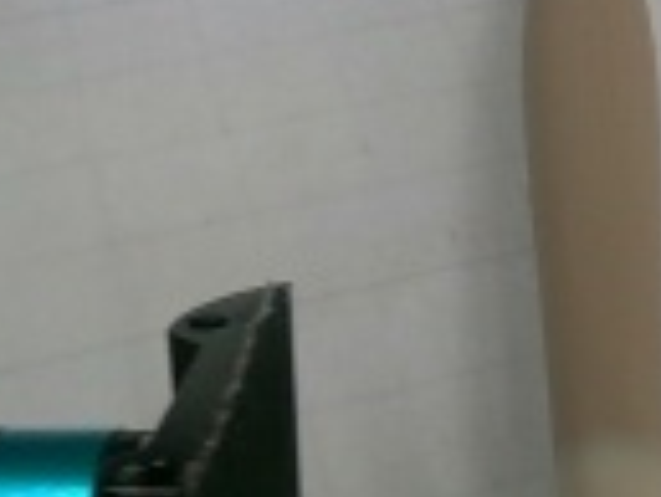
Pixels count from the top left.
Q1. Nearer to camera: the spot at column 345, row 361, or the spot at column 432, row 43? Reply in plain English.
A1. In the comparison between the spot at column 345, row 361 and the spot at column 432, row 43, the closer to the camera is the spot at column 345, row 361.

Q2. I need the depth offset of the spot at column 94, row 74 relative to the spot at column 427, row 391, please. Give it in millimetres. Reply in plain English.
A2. The distance from the camera to the spot at column 94, row 74 exceeds that to the spot at column 427, row 391 by 44 mm.

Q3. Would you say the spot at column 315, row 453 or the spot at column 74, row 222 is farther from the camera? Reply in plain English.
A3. Looking at the spot at column 315, row 453 and the spot at column 74, row 222, the one further back is the spot at column 74, row 222.

